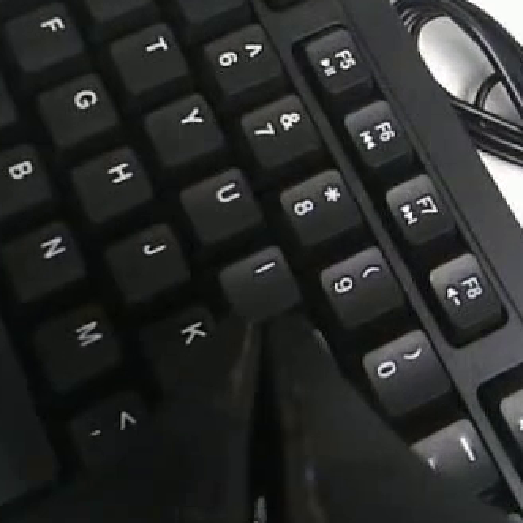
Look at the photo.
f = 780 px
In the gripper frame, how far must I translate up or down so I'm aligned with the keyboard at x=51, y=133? Estimate: 28 millimetres up.
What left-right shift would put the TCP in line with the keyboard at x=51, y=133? Best guess: 44 millimetres left.
